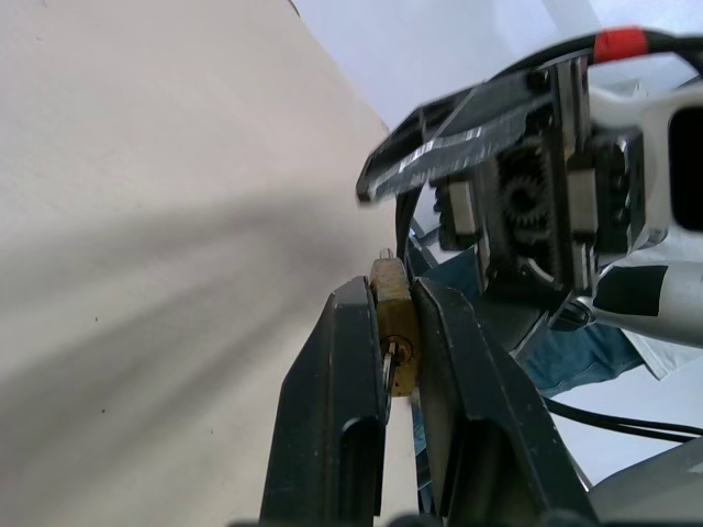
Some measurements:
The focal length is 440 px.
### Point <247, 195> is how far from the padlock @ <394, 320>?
As the crow flies, the padlock @ <394, 320> to point <247, 195> is 21cm.

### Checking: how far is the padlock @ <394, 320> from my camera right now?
From the viewpoint of this photo, the padlock @ <394, 320> is 9cm away.

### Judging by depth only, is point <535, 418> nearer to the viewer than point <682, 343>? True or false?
True.

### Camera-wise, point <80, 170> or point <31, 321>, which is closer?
Of the two, point <80, 170> and point <31, 321>, the one nearest the camera is point <31, 321>.

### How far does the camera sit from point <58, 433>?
Point <58, 433> has a depth from the camera of 13cm.

